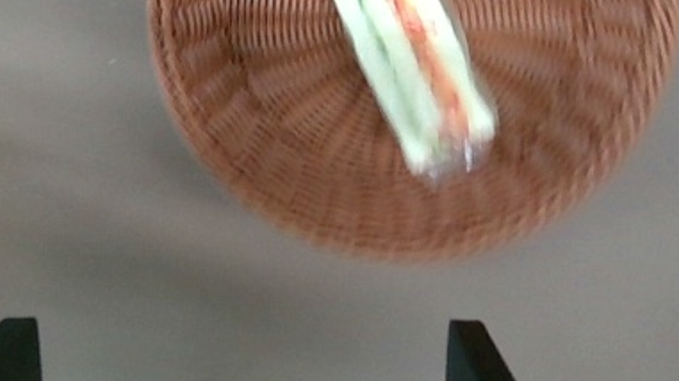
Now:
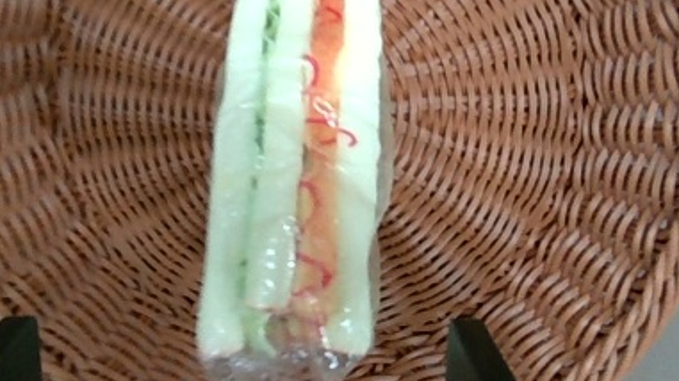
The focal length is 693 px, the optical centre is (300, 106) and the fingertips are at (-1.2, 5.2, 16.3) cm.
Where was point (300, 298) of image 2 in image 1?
[448, 122]
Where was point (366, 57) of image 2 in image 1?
out of view
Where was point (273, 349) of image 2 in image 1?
[447, 156]
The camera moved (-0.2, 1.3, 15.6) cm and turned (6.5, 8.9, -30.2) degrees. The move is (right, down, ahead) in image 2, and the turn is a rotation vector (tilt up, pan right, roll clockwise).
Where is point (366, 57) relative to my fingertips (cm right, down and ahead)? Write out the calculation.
Match in image 1: out of view, so can't triangulate
Estimated depth ≈ 21.3 cm
Right of the camera = (x - centre x) * depth / focal length = (366 - 300) * 21.3 / 693 = 2.0 cm
Down from the camera = (y - centre y) * depth / focal length = (57 - 106) * 21.3 / 693 = -1.5 cm
From the fingertips = (right, down, depth) - fingertips = (2.0, -1.5, 21.3) - (-1.2, 5.2, 16.3) = (3.2, -6.7, 5.0) cm
Between the fingers? no
